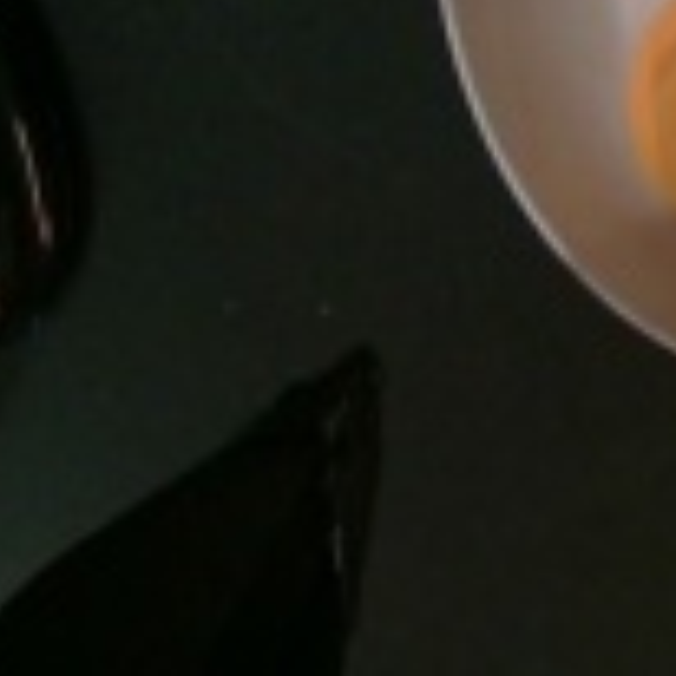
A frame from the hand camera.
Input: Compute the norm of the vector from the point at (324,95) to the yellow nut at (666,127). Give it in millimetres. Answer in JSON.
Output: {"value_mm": 75}
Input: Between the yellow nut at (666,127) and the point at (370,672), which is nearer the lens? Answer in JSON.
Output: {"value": "yellow nut at (666,127)"}
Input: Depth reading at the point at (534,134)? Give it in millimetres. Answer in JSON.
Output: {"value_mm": 169}
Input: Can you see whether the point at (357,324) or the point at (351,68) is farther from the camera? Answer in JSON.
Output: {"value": "point at (357,324)"}
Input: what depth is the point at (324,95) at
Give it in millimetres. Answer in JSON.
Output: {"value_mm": 216}
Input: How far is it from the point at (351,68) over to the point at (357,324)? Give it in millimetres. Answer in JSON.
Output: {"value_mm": 51}
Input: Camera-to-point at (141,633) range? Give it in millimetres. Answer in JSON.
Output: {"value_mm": 84}
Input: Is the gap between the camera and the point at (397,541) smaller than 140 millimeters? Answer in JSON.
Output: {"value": false}
